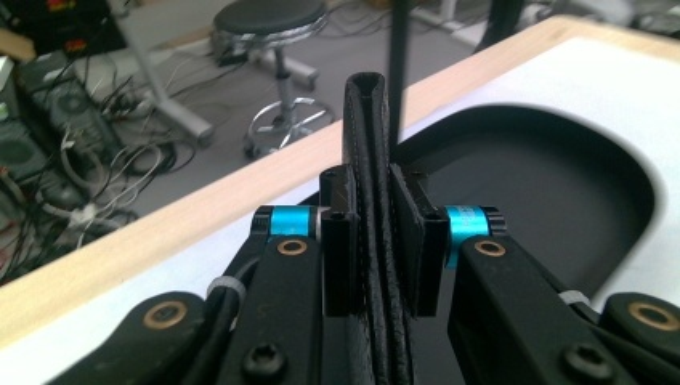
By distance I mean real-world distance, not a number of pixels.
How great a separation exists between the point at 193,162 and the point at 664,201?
1.339 meters

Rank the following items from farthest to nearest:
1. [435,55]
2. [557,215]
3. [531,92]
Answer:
1. [435,55]
2. [531,92]
3. [557,215]

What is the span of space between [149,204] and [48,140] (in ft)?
1.209

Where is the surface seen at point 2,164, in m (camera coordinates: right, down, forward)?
(-0.988, -0.083, 1.011)

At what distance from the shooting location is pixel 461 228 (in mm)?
83

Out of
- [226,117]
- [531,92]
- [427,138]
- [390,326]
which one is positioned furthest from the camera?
[226,117]

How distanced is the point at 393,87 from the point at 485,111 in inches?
5.20

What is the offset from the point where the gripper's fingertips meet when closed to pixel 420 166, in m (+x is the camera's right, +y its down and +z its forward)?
(0.056, -0.029, 0.172)

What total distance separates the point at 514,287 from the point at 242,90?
1.766m

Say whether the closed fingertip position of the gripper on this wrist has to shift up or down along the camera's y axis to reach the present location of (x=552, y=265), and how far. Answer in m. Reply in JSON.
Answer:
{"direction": "down", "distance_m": 0.039}

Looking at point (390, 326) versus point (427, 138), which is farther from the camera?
point (427, 138)

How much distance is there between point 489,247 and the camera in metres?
0.074

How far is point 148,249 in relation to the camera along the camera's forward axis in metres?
0.259

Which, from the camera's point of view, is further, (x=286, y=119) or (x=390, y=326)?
(x=286, y=119)

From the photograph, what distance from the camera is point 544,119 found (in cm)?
28.7

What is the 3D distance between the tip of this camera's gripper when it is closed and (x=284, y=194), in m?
0.186

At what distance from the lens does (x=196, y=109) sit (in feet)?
5.203

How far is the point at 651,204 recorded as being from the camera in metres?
0.227

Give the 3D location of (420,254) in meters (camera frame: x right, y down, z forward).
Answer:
(0.019, 0.014, 0.080)

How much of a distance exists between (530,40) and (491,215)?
51.1 cm

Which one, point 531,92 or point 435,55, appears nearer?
point 531,92

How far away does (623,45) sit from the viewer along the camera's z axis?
1.420 ft

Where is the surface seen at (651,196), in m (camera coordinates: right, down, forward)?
(0.206, 0.003, 0.228)

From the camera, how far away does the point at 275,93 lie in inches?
64.63

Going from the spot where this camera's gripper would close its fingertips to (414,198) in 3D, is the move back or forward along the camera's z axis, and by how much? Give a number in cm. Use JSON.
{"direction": "back", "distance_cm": 2.4}

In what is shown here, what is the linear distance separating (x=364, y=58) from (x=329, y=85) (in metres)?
0.328

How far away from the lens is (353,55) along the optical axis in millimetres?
1868
